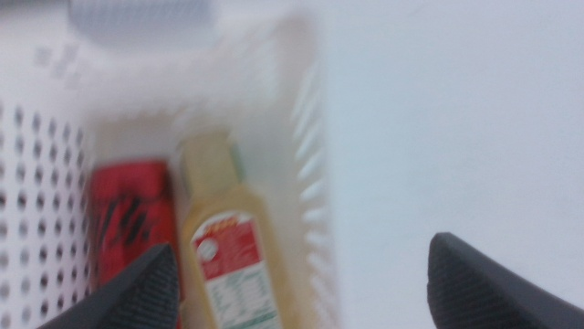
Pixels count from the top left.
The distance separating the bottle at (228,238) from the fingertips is 151 mm.
